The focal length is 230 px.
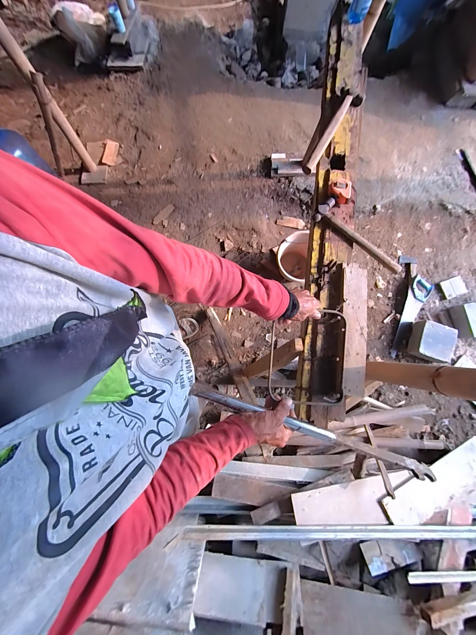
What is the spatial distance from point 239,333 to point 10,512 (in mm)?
1329

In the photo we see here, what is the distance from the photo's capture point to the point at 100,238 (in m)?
0.23

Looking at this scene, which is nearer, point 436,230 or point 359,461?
point 359,461

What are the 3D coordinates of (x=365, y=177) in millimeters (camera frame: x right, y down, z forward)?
(906, -991, 1606)

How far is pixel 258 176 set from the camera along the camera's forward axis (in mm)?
1672

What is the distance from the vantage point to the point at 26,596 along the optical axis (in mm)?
147

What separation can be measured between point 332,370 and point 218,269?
1.279 ft

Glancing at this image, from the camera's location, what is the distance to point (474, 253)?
1654mm

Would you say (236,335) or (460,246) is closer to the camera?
(236,335)

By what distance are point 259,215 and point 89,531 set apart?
1.64 meters

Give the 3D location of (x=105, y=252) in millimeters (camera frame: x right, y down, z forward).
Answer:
(-139, -68, 239)

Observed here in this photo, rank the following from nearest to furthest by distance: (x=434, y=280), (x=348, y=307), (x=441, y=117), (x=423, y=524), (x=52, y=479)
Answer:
1. (x=52, y=479)
2. (x=348, y=307)
3. (x=423, y=524)
4. (x=434, y=280)
5. (x=441, y=117)

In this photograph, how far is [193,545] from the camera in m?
1.04

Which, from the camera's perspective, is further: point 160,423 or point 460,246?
point 460,246

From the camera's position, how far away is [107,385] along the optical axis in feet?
0.73

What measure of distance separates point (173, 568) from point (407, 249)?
2.28 meters

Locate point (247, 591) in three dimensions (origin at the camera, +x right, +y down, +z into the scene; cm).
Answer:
(3.8, 116.2, 96.4)

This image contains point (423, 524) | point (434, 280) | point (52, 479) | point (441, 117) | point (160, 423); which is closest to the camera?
point (52, 479)

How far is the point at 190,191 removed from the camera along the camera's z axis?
5.439ft

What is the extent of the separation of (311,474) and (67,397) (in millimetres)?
1402

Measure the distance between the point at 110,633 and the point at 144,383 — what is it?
1.26 meters

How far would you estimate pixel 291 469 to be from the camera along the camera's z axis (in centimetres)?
118.7

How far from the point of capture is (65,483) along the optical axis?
17.0 cm
